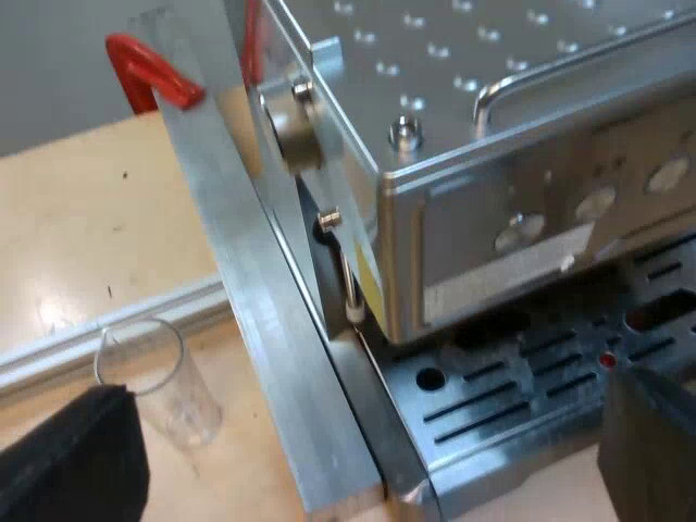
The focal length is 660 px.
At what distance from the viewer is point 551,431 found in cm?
41.3

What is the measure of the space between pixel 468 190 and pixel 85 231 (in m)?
0.495

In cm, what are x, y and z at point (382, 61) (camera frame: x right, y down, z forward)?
(0.8, -6.8, 21.0)

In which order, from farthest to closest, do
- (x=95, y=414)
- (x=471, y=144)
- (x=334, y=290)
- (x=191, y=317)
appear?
(x=191, y=317) → (x=334, y=290) → (x=471, y=144) → (x=95, y=414)

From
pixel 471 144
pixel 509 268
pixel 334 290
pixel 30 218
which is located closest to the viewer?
pixel 471 144

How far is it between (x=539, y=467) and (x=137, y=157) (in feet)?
1.539

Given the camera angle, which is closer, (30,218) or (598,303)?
(598,303)

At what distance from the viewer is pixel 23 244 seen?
0.602 meters

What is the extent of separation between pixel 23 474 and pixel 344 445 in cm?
34.7

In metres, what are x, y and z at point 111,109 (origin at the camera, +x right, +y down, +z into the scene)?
(-0.331, -0.227, 0.898)

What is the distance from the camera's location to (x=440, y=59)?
0.208 metres

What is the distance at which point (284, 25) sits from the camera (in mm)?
233

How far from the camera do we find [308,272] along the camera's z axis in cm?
44.3

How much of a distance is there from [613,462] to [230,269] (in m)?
0.419

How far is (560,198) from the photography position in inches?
8.67

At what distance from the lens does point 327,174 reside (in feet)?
0.819

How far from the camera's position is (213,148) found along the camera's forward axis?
22.93 inches

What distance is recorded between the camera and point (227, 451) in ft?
1.566

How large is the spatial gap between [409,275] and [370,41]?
78mm

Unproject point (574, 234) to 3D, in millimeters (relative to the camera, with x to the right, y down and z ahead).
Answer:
(80, -16, 244)

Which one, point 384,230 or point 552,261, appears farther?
point 552,261

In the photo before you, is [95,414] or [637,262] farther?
[637,262]

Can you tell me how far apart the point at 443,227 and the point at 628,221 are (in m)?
0.088
